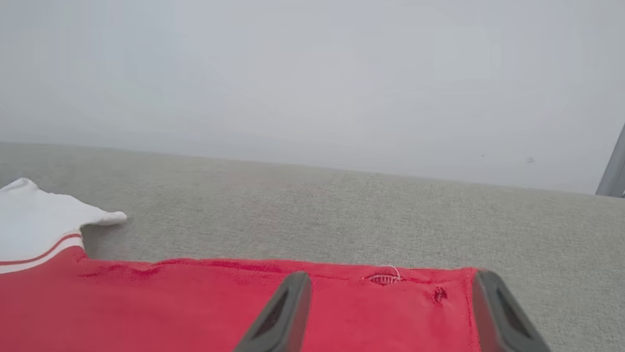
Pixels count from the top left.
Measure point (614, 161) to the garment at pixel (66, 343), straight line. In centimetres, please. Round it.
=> 62 centimetres.
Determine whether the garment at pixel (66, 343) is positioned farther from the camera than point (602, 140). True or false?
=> False.
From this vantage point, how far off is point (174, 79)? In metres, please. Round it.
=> 0.60 metres.
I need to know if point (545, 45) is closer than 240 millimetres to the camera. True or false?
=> False.
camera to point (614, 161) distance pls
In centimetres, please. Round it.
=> 49 centimetres.
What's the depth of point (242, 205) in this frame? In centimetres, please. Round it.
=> 36 centimetres.
